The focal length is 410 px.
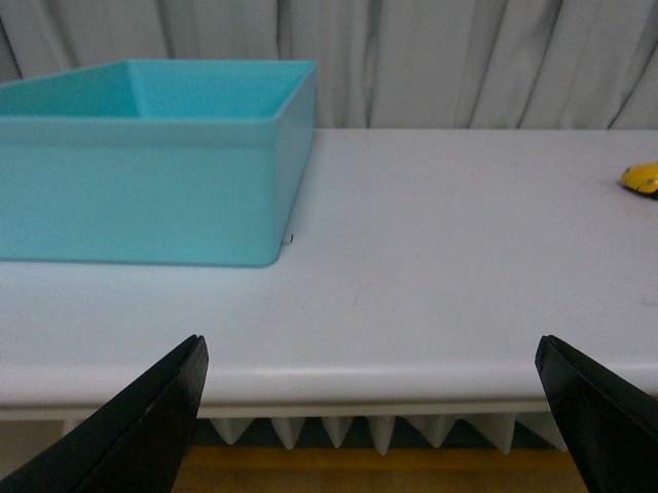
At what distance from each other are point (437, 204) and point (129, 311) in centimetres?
31.8

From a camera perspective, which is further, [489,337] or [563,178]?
[563,178]

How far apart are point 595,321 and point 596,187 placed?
0.268 m

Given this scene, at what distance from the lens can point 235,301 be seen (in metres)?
0.294

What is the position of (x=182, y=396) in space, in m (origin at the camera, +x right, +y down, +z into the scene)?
(-0.031, 0.030, 0.086)

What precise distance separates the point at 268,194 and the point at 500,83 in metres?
0.465

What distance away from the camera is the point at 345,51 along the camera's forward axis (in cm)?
56.5

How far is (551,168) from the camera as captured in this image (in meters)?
0.518

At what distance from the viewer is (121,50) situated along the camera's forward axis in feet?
1.850

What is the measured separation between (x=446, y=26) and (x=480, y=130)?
173 millimetres

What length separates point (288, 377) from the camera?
24.2cm

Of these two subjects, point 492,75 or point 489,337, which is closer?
point 489,337

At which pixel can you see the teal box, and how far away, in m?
(155, 185), 0.282 m

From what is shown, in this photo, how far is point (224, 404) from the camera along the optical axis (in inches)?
9.55

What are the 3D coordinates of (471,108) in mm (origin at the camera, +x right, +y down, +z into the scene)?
(217, -220, 622)

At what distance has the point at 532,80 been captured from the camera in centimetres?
59.1

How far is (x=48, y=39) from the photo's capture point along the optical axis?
543 millimetres

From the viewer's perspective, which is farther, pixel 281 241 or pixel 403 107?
pixel 403 107
